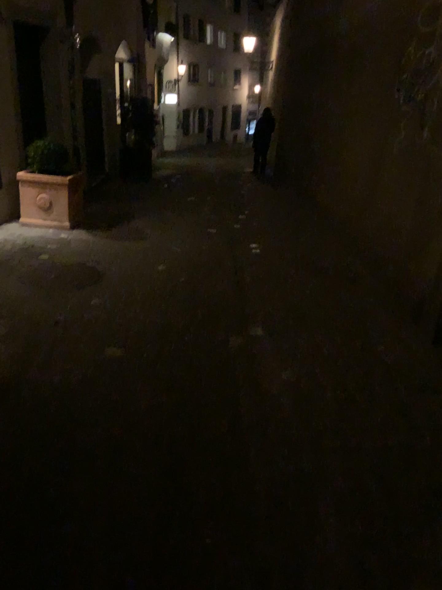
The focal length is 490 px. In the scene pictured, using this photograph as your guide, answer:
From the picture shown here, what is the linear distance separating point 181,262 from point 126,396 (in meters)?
2.20

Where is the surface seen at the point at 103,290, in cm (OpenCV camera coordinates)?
(-88, 1, 370)

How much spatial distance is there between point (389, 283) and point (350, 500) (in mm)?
2138

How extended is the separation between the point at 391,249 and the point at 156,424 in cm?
233

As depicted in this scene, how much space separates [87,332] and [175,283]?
1055 mm

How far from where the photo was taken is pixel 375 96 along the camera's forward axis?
4348 mm

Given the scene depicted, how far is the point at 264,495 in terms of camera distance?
184 cm

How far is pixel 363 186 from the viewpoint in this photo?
4570 millimetres

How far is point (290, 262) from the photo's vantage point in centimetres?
454

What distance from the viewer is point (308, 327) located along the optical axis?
3242 millimetres

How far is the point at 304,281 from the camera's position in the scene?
13.4 ft

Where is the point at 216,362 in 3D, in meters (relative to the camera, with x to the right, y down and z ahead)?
(-0.02, 0.42, 2.79)

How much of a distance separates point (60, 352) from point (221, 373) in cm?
92

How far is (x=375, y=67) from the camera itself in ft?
14.3

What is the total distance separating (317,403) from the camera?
242 cm

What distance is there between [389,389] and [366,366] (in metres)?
0.25

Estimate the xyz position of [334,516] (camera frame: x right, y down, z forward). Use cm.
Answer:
(41, 82, 176)

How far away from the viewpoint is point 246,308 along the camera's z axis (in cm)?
352
